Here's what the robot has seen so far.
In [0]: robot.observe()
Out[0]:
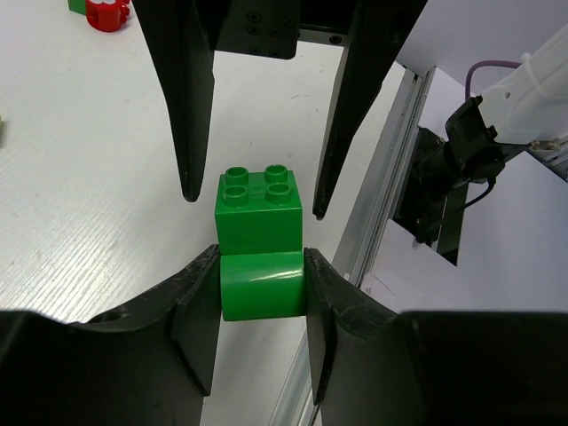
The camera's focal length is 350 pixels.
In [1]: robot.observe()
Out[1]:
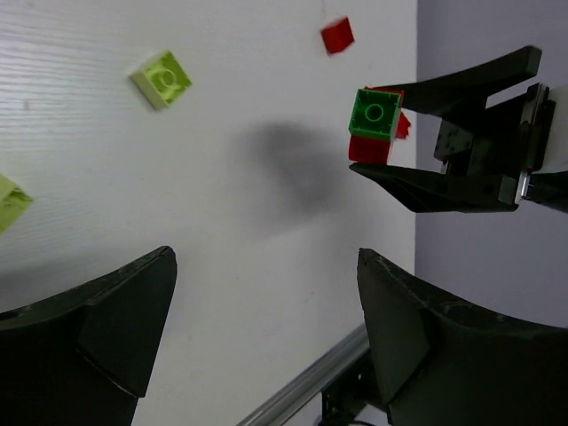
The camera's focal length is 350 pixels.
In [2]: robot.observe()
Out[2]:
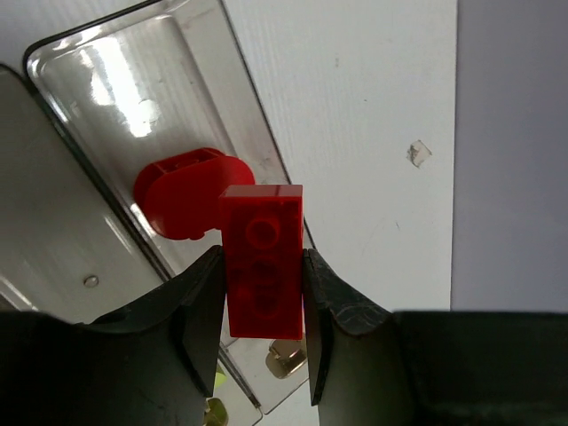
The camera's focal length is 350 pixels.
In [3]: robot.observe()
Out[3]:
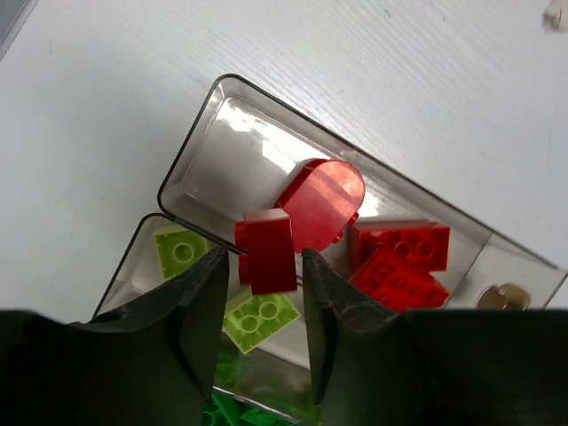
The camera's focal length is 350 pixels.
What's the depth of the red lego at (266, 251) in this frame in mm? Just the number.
139
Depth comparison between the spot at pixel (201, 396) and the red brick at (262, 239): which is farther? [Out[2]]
red brick at (262, 239)
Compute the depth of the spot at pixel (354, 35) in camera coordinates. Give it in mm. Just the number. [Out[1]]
476
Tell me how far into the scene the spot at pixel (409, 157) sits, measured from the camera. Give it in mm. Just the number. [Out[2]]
313
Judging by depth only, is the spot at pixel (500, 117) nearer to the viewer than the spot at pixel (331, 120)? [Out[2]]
No
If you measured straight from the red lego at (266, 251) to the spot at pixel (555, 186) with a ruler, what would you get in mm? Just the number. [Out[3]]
249
